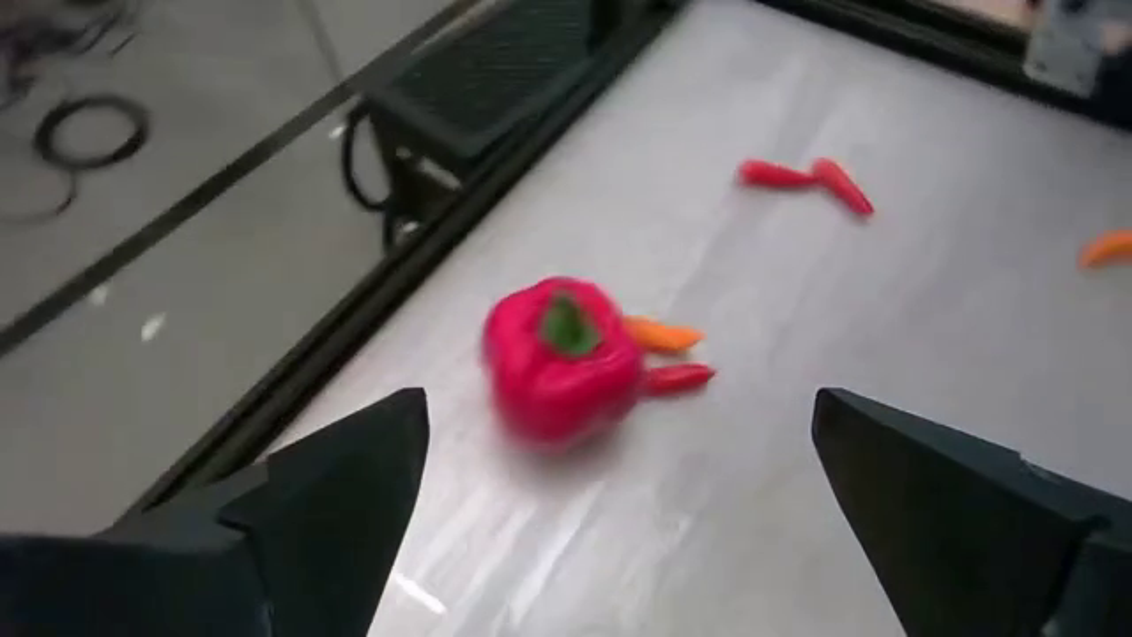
Should a gripper that must stay clear of the red chili @ <826, 170> avoid moving left from the red pepper @ <563, 356>, as seen by the camera?
no
To carry something from the red chili @ <826, 170> over to the red pepper @ <563, 356>, which direction in the camera image does the arm travel, right or left?
left
If this scene were split into depth-ordered layers for compositing, would the layer for the red pepper @ <563, 356> sit below the layer for the red chili @ <826, 170>?
no
